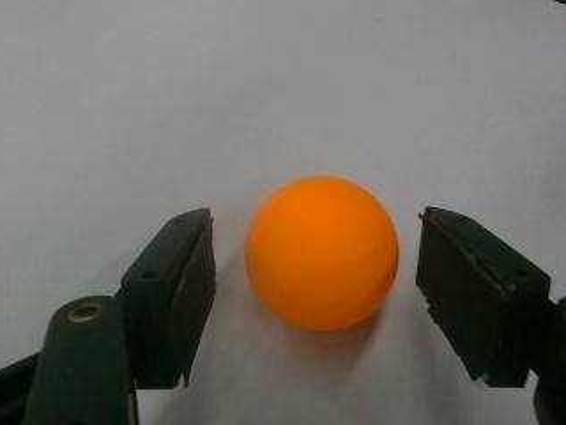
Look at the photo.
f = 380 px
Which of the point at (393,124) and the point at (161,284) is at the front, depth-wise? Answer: the point at (161,284)
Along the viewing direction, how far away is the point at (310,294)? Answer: 8.8 cm
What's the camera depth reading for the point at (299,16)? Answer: 20.9 cm
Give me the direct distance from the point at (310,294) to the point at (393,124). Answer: 10.5 cm
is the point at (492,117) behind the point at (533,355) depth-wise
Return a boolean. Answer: true
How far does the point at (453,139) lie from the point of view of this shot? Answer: 16.4 cm
